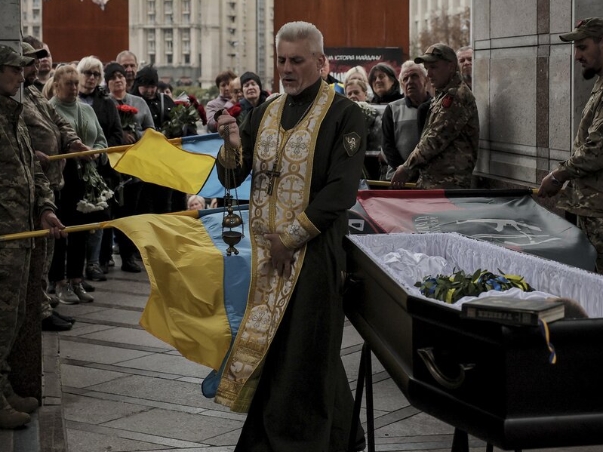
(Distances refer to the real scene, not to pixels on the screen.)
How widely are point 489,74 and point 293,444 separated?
4.87 meters

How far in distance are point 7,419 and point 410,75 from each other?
4739mm

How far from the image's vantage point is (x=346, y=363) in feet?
25.3

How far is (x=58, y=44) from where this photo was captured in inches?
1054

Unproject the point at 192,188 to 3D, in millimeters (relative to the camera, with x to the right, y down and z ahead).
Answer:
(-748, -260, 7400)

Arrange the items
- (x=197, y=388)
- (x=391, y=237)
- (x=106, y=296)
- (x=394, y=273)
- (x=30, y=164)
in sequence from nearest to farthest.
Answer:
1. (x=394, y=273)
2. (x=391, y=237)
3. (x=30, y=164)
4. (x=197, y=388)
5. (x=106, y=296)

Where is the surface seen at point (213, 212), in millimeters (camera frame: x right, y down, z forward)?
(-489, -76, 6009)

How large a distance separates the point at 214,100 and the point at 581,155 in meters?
7.71

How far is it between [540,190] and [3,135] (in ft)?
10.8

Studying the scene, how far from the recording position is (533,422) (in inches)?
115

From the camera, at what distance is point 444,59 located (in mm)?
8030

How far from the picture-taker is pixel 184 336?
5.32m

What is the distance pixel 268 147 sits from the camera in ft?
16.3

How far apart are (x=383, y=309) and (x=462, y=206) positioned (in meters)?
2.91

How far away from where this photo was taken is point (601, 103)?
6634 mm

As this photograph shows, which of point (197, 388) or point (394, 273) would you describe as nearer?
point (394, 273)

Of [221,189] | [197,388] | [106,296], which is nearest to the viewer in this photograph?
[197,388]

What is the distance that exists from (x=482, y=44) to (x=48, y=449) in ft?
17.1

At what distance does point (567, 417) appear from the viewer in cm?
295

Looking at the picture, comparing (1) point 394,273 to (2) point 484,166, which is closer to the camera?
(1) point 394,273

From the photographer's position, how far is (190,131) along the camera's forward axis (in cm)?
1227

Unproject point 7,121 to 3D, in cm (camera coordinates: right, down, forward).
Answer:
(-152, -54, 548)

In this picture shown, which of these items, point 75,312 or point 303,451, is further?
point 75,312
